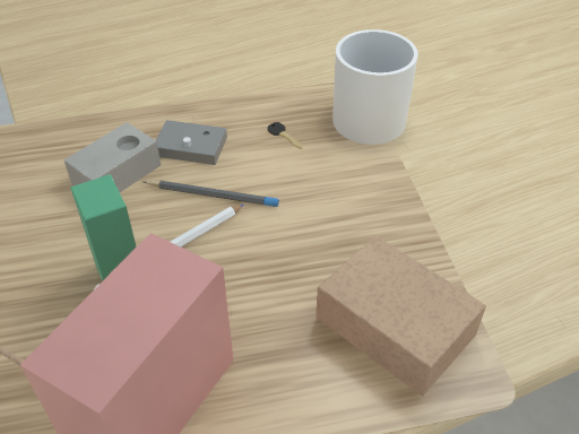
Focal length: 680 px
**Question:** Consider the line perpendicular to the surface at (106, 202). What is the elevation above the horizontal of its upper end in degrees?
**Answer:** 90

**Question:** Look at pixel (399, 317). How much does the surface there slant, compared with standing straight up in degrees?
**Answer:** 90

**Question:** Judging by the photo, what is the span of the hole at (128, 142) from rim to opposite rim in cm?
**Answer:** 2.3

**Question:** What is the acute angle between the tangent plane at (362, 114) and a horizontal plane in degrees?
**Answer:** 89

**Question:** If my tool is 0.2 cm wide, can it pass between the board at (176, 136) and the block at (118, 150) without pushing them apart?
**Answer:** yes

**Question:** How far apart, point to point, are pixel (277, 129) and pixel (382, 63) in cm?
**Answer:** 13.6

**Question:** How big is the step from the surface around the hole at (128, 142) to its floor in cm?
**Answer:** 0.9

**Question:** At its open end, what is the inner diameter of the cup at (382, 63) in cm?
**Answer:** 7.5

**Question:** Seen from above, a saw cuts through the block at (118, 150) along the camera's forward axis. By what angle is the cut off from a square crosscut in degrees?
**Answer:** 49

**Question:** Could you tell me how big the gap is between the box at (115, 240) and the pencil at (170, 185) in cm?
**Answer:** 8.5

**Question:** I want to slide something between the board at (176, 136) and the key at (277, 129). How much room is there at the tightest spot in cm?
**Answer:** 4.5

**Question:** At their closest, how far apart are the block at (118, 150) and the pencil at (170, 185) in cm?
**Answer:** 0.8

